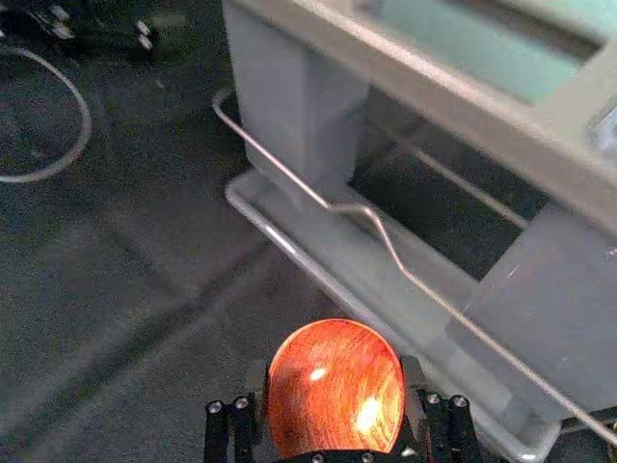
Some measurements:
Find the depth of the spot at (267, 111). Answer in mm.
188

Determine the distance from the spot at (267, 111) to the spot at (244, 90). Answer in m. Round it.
0.02

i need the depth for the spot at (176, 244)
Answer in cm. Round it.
25

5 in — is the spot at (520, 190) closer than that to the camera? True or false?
false

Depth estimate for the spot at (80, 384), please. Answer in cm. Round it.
21

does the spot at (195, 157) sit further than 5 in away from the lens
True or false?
true

